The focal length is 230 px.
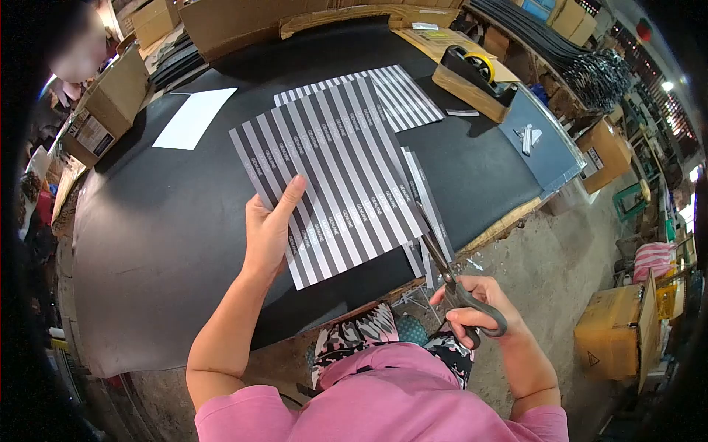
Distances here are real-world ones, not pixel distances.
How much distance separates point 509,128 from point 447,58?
222 mm

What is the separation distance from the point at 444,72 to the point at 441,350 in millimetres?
679

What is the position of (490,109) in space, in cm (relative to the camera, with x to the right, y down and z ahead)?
(28.8, -25.2, 42.4)

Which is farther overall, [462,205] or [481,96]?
[481,96]

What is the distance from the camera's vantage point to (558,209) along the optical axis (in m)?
1.18

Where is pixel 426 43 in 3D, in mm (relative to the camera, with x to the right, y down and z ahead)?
(199, -582, 565)

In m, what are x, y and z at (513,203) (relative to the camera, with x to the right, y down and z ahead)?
(0.279, -0.027, 0.366)

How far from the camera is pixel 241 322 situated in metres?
0.22

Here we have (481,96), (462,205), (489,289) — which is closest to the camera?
(489,289)

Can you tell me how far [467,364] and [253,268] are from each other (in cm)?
57.2

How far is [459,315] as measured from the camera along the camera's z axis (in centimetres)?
21.5

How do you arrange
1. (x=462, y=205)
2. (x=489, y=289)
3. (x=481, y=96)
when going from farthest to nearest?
(x=481, y=96)
(x=462, y=205)
(x=489, y=289)

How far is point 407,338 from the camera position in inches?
21.15

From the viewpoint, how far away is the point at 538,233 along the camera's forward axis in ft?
3.89

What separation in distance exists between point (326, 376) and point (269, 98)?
61.3cm

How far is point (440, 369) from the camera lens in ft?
1.19

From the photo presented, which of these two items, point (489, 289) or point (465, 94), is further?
point (465, 94)

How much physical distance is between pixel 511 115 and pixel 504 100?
102 millimetres

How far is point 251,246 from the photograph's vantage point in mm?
228

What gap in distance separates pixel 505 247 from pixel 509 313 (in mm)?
1131

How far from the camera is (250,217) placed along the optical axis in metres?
0.23

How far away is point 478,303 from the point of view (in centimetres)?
21.2
